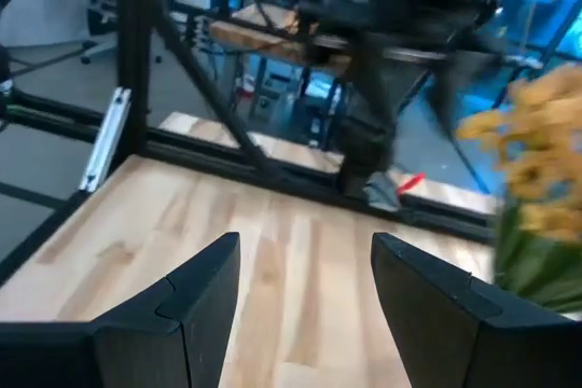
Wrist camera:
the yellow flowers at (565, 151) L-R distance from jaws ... Right 15.4 centimeters
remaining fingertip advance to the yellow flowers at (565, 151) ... 10.0 centimeters
